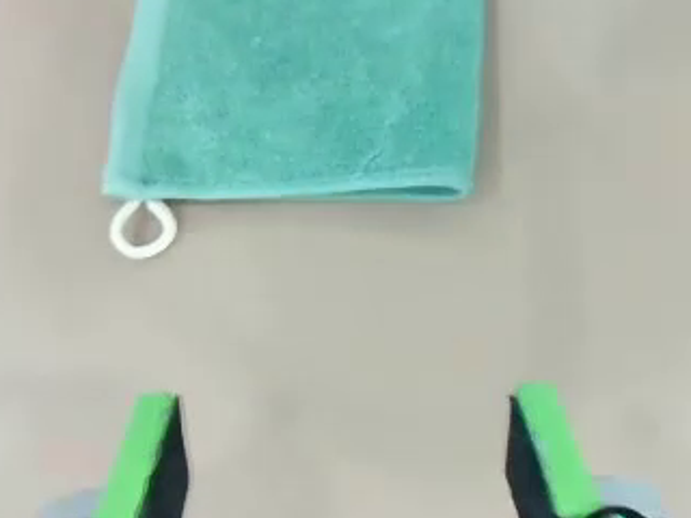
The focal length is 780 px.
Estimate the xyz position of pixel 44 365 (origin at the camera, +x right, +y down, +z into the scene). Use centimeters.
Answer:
(-14.2, 5.2, 34.9)

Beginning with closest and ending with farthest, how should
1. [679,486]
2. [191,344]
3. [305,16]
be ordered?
[679,486]
[191,344]
[305,16]

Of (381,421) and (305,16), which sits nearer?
(381,421)

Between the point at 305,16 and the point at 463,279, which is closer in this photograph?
the point at 463,279

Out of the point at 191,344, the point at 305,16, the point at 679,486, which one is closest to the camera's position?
the point at 679,486

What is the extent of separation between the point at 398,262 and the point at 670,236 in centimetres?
12.2

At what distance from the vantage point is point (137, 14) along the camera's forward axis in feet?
1.263

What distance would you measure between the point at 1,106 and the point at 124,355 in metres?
0.155

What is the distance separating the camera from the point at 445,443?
0.320 m

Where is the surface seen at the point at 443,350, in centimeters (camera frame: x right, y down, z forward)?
(4.1, 3.9, 32.9)

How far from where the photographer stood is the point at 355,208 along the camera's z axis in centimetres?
34.9

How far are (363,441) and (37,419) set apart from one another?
6.01 inches

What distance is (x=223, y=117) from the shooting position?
364mm

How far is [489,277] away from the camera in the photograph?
0.333m

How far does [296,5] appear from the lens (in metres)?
0.373

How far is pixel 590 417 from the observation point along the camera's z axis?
31.5 centimetres

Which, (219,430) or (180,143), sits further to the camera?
(180,143)

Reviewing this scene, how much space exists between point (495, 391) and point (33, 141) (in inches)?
10.12

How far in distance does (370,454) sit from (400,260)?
0.277 ft

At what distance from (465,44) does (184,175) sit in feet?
0.478

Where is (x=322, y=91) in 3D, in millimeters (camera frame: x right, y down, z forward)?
(-11, -78, 361)

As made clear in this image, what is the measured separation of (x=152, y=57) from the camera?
0.377 m

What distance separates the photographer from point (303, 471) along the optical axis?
0.325 metres
